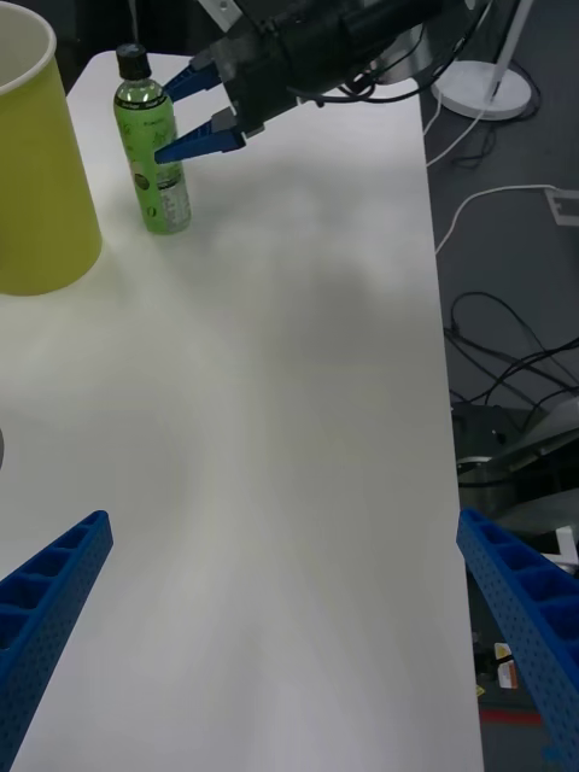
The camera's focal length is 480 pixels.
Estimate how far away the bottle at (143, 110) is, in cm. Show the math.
Real size ≈ 20.0 cm
Edges: (127, 44), (174, 232)
Size in pixels = √((174 − 127)² + (232 − 44)²) = 194 px
Distance = focal length × real size ÷ size in pixels = 480 × 20.0 ÷ 194 = 49.5 cm
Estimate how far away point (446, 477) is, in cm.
43.8
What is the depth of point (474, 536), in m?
0.15
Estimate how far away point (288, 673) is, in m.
0.36
